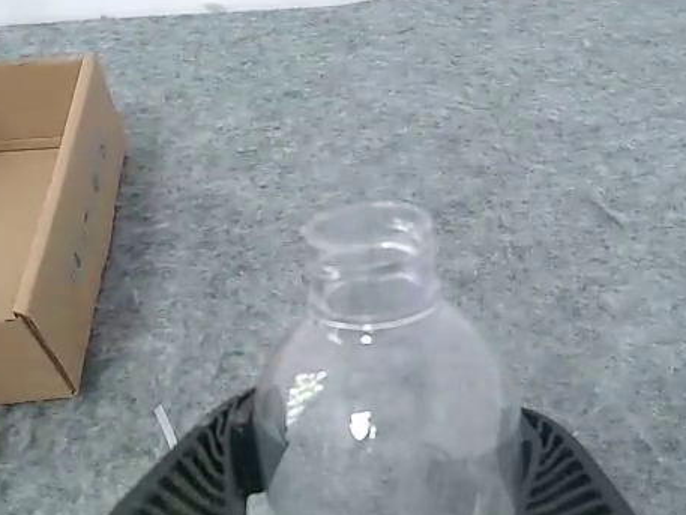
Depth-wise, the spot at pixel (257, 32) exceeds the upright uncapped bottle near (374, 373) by 35.9 centimetres.
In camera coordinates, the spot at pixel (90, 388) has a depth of 27.8 centimetres.
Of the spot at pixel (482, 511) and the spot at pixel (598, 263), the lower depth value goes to the spot at pixel (482, 511).
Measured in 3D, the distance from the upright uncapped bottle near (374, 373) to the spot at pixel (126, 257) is 24.1 centimetres.
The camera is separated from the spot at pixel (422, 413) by 11.0 centimetres.
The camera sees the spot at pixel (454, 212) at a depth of 33.9 centimetres.
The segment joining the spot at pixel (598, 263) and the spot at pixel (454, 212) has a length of 7.5 centimetres.
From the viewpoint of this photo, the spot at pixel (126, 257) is 32.8 centimetres away.
